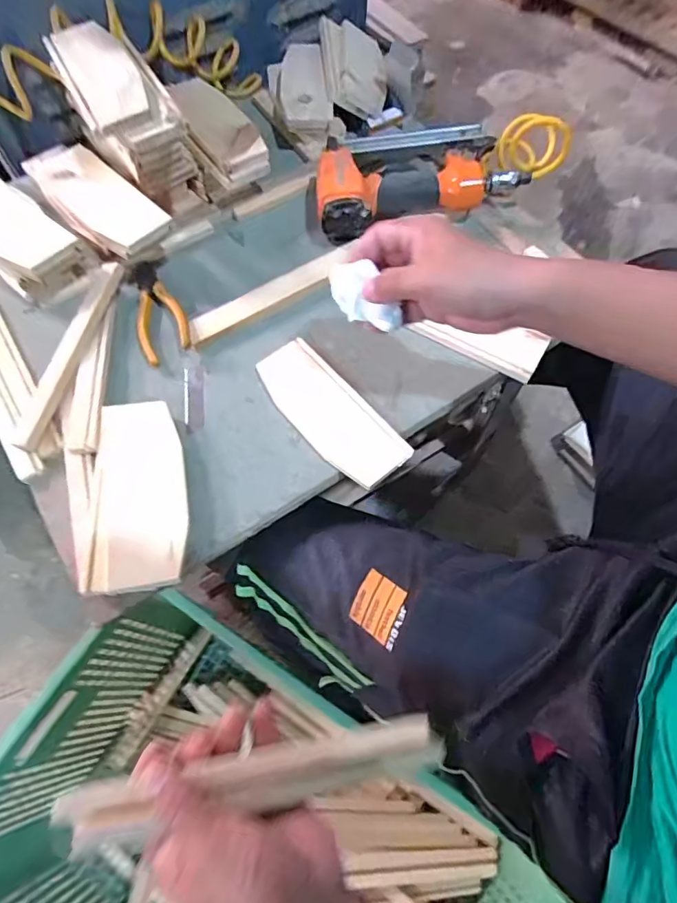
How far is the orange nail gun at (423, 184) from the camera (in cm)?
62.9
